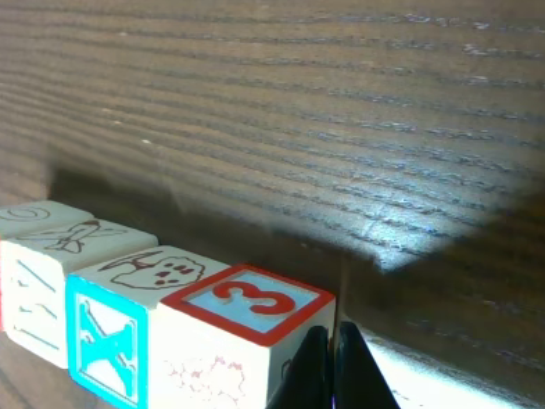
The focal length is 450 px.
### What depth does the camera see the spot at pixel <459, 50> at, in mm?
82

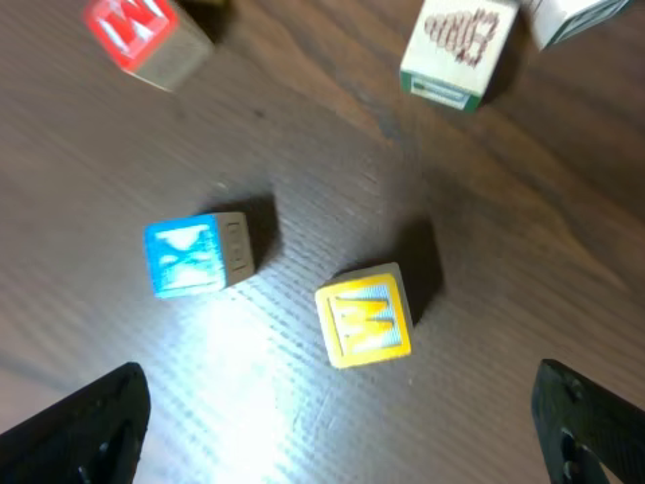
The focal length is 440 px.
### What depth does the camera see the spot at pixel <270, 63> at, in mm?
188

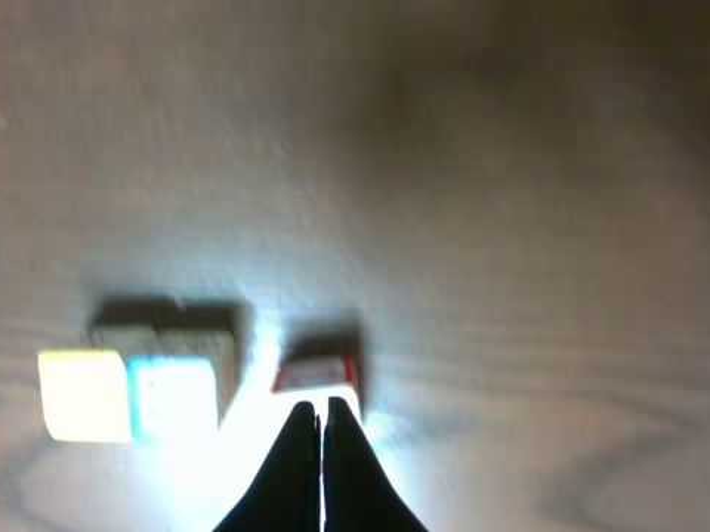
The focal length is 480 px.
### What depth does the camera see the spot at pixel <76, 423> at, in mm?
157

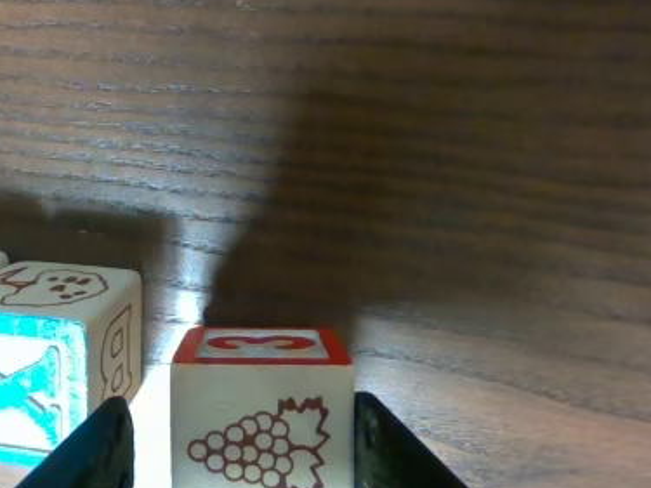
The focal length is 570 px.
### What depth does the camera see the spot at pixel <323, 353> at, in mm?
96

